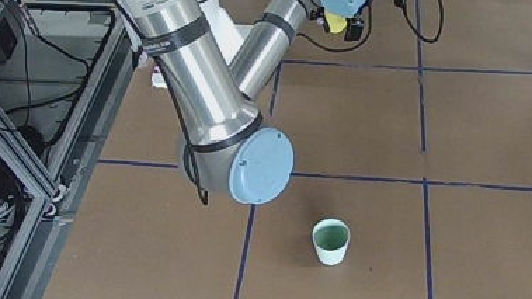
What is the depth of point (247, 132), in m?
0.74
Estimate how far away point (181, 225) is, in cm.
116.7
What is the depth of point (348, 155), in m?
1.28
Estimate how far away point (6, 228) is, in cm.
199.9
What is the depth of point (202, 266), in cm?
111.2
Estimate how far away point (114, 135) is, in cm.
131.3
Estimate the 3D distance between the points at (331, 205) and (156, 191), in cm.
41.7
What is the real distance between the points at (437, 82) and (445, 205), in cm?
41.4
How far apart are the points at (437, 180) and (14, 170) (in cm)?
160.9
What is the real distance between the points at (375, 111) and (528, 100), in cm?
41.8
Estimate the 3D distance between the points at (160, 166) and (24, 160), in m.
1.00
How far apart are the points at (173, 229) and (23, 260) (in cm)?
115.8
